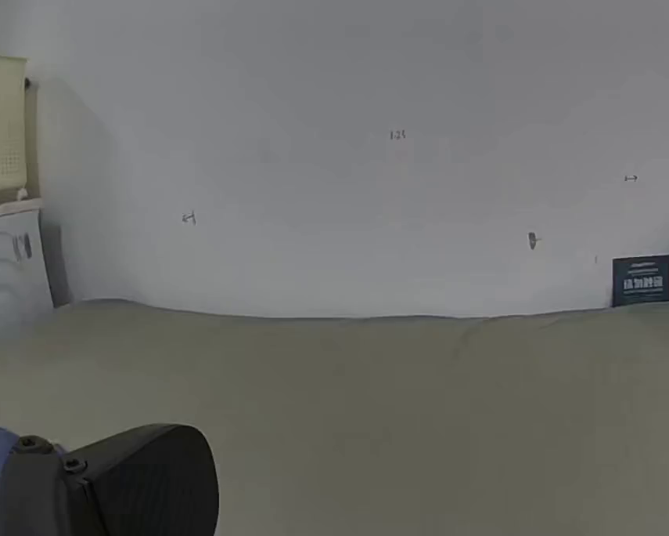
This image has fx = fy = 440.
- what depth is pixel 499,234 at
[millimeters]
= 1071
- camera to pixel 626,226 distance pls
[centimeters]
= 97.2
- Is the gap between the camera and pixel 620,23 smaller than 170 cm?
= Yes.
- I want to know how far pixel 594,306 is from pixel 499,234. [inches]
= 13.1
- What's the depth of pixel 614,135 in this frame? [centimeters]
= 92.8
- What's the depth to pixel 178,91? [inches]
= 48.6
